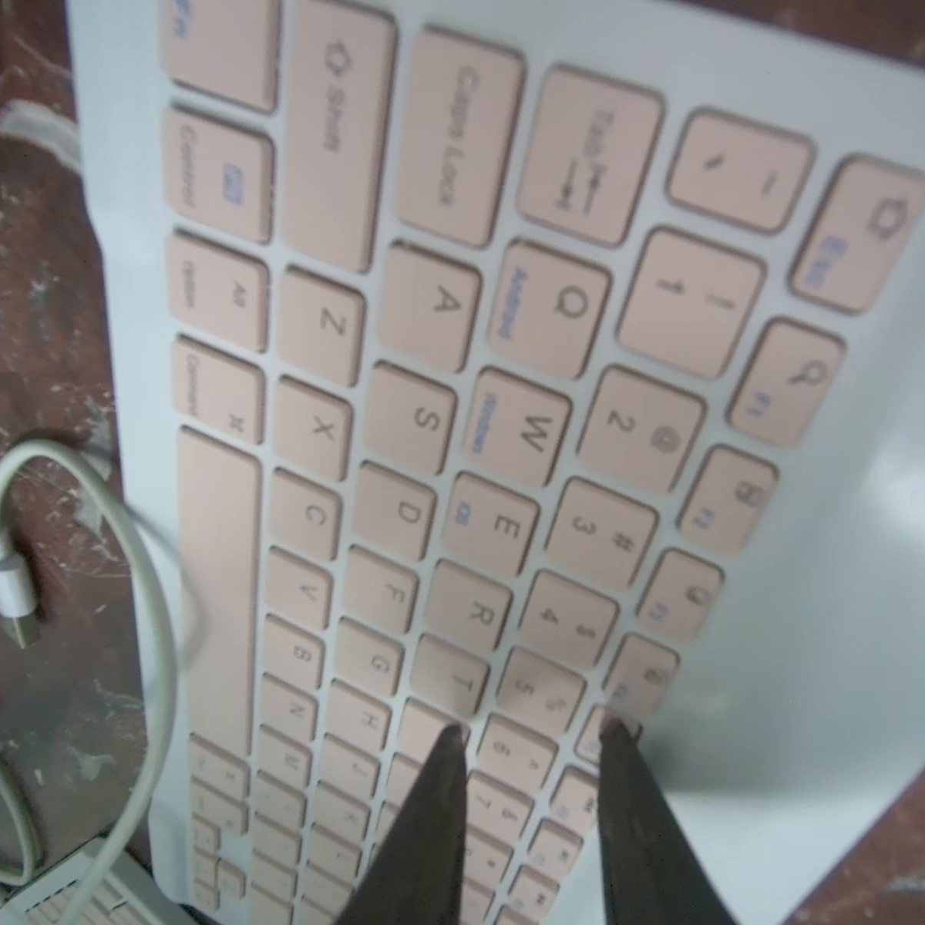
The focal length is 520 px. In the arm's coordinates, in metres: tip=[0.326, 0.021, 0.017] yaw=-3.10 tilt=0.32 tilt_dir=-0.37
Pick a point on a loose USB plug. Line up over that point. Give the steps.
Loose USB plug: at (6, 588)
Going straight down, the gripper lands at: (537, 733)
Error right in the image ≈ -0.141 m
Error up in the image ≈ 0.005 m
Image right, in the arm's axes = (cos(yaw), sin(yaw)) = (cos(-3.10), sin(-3.10)) = (-0.999, -0.042)
Image up, in the arm's axes = (-sin(yaw), cos(yaw)) = (0.042, -0.999)
Move = error right * image right + error up * image up = -0.141 * (-0.999, -0.042) + 0.005 * (0.042, -0.999) = (0.141, 0.001) m
Goal = tip + move = (0.326, 0.021) + (0.141, 0.001) = (0.467, 0.022) m
Distance to move = sqrt(0.141^2 + 0.001^2) = 0.141 m
Lined up already (within 0.02 m)? 0.141 >= 0.02, so no
